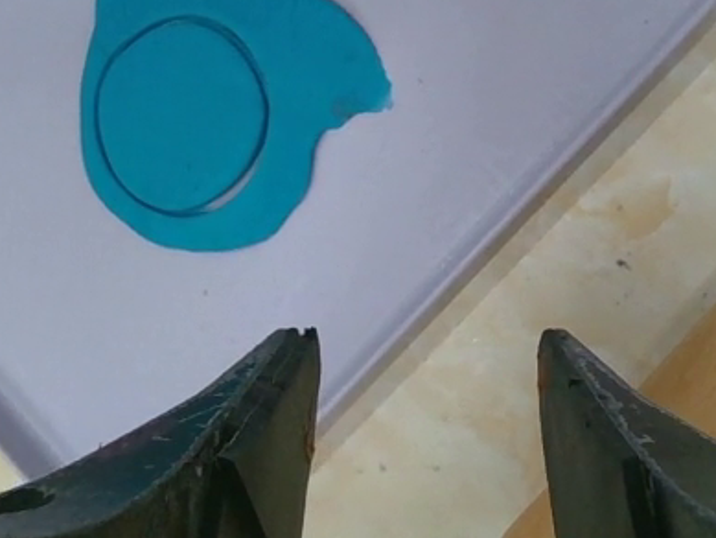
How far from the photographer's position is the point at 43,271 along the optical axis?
30.8 cm

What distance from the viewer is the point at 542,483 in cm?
25.4

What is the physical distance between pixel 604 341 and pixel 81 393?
19.1 centimetres

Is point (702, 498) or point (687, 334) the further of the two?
point (687, 334)

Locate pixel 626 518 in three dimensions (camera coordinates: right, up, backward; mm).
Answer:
(27, -25, -79)

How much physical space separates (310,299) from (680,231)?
122 mm

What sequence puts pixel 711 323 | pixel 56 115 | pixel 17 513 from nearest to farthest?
pixel 17 513 < pixel 711 323 < pixel 56 115

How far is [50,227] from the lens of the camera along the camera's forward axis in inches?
12.01

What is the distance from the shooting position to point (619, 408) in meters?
0.100

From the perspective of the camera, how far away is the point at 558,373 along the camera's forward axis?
0.121 m

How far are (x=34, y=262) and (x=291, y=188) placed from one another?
10.8cm

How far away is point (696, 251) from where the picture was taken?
9.10 inches

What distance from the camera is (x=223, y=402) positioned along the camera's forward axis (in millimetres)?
107

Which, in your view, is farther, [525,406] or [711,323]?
[525,406]

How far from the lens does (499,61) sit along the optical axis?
243 mm

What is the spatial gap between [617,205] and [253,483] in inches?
6.75

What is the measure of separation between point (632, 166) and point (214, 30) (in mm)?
146

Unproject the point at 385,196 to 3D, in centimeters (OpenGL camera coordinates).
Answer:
(1.0, 2.4, -26.0)

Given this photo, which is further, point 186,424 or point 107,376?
point 107,376

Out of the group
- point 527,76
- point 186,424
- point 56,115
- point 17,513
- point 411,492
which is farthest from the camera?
point 56,115

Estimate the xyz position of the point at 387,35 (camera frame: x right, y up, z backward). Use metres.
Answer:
(0.010, 0.075, -0.255)

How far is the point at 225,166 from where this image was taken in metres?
0.274

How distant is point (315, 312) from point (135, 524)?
20.5 centimetres
